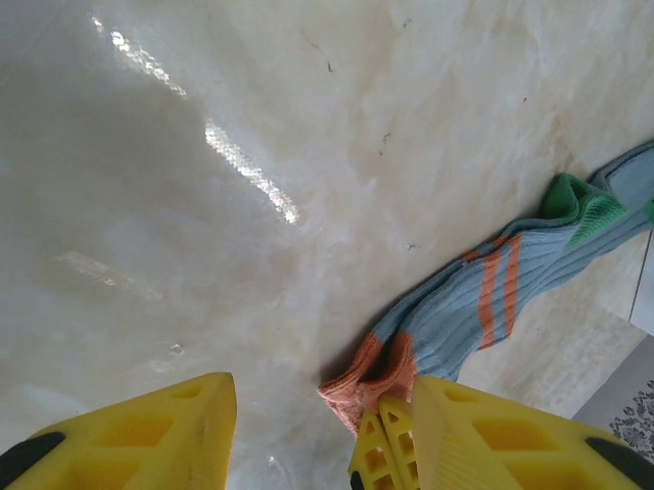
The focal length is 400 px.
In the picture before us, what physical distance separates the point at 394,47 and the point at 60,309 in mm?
129

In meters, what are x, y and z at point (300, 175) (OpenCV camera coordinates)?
(-0.006, -0.024, 0.134)

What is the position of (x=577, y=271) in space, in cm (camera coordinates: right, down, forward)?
(19.6, 1.7, 30.3)

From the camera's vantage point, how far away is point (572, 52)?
0.594 ft

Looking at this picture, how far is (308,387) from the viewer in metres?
0.197

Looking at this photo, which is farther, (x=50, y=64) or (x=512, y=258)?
(x=512, y=258)

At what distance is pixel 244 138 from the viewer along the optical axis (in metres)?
0.117

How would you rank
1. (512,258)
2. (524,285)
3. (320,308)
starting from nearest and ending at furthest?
(320,308)
(512,258)
(524,285)

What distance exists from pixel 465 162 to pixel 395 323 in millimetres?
84

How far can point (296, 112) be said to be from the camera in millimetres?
122

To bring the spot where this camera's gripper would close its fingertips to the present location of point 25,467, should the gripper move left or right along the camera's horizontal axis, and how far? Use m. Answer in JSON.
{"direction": "left", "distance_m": 0.042}

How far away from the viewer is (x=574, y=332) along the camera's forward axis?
0.410m

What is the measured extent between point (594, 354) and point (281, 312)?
0.522m

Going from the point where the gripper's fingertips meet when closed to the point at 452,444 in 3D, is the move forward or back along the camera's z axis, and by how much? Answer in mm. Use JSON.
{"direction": "back", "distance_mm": 27}

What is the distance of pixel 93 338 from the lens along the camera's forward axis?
0.122 metres

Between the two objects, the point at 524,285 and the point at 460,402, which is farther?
the point at 524,285

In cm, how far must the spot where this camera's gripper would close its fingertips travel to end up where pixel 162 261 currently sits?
6.4

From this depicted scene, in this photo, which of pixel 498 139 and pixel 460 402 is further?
pixel 498 139

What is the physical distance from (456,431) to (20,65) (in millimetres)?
110

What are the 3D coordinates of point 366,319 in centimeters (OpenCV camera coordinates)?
(2.2, 3.4, 19.6)

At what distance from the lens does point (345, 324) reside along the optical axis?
189 millimetres

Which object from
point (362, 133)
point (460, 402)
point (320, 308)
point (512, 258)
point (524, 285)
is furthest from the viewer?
point (524, 285)

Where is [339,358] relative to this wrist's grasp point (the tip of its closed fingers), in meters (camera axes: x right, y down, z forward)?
(0.009, 0.021, 0.106)

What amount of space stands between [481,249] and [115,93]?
0.189 meters

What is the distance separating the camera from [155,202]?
112 millimetres

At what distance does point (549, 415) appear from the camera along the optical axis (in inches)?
2.82

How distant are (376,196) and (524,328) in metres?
0.233
